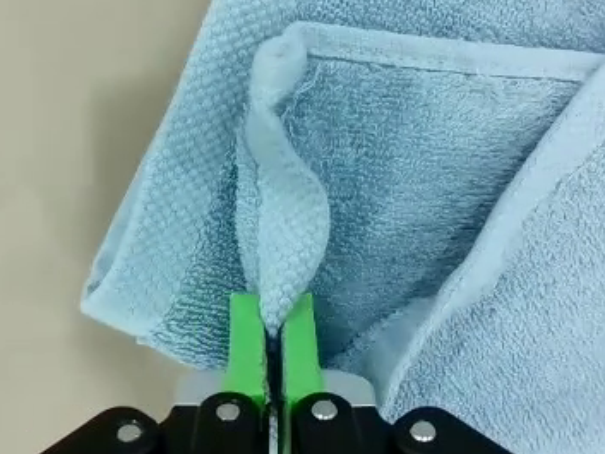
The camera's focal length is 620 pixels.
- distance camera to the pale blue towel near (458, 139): 0.142m
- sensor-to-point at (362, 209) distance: 0.146m
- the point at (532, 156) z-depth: 0.143m
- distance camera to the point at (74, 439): 0.093m
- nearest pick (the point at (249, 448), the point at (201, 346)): the point at (249, 448)
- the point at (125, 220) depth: 0.140m
